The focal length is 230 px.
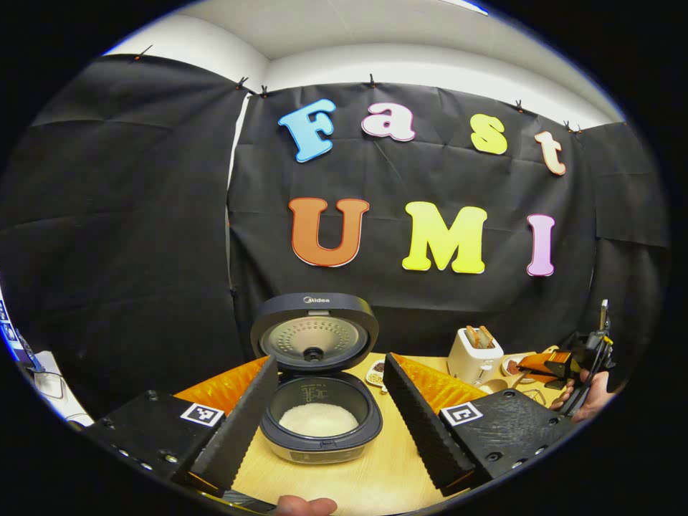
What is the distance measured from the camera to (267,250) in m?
0.896

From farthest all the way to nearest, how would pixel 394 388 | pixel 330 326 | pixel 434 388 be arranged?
pixel 330 326 > pixel 394 388 > pixel 434 388

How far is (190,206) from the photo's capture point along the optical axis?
692mm

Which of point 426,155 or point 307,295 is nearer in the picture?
point 307,295

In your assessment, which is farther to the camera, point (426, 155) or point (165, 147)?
point (426, 155)

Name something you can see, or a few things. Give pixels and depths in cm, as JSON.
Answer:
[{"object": "rice cooker", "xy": [319, 430], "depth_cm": 32.3}, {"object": "divided snack dish", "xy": [374, 372], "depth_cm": 62.6}]

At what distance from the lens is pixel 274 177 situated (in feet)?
2.909

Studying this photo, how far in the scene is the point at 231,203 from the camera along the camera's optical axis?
87.2 cm

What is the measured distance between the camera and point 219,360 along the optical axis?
0.813 metres

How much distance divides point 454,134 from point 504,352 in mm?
1082

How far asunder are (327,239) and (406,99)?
0.821 metres

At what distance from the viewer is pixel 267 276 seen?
899 mm

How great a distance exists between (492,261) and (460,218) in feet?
0.776

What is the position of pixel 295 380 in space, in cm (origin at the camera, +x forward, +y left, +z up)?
(38.4, 9.4, -27.6)

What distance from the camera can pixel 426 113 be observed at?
2.498 feet

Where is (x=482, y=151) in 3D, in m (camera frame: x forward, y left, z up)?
(0.732, -0.588, 0.511)

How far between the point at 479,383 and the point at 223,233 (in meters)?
1.091

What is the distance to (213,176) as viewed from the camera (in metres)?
0.766
